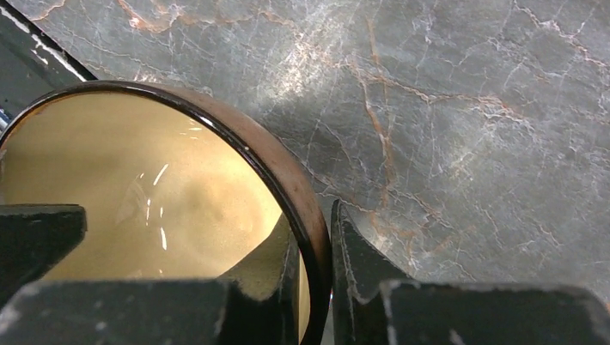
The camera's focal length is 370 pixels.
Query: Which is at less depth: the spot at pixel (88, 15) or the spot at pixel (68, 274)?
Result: The spot at pixel (68, 274).
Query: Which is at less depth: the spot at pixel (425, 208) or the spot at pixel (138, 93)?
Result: The spot at pixel (138, 93).
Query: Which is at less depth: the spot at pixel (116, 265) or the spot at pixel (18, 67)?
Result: The spot at pixel (116, 265).
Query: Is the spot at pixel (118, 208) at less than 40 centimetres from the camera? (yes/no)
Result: Yes.
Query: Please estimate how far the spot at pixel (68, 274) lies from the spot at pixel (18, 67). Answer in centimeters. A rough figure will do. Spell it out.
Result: Sixteen centimetres.
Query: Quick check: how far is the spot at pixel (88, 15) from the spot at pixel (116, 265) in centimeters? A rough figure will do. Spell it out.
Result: Fifteen centimetres.
